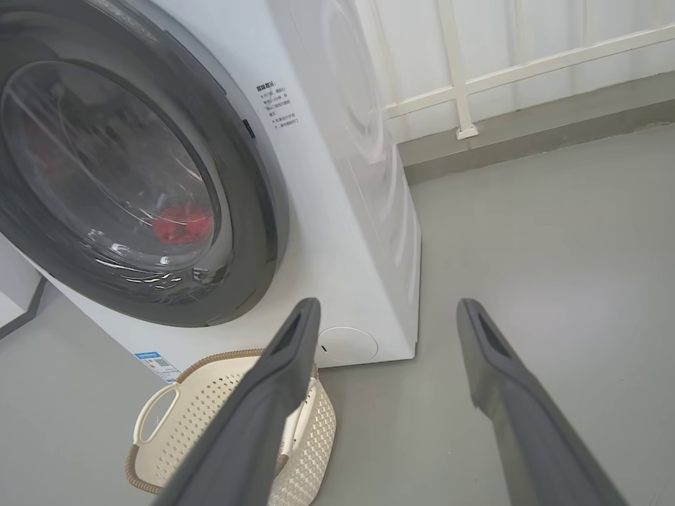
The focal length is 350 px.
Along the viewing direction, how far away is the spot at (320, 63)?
Close to 0.455 m.
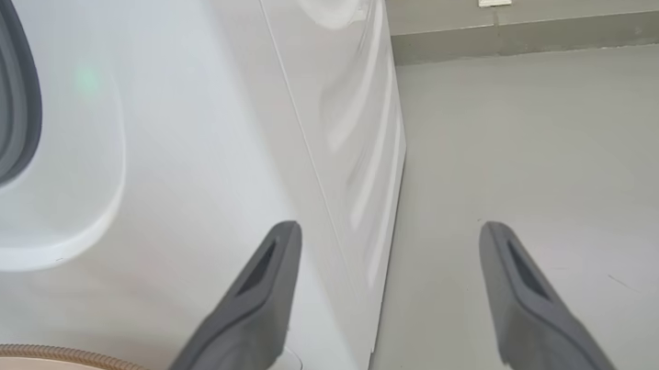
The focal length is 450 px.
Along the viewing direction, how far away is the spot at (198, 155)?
Close to 0.293 m.
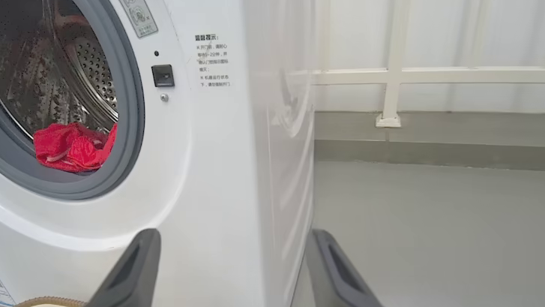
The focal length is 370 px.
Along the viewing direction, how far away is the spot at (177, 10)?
Close to 0.349 m.
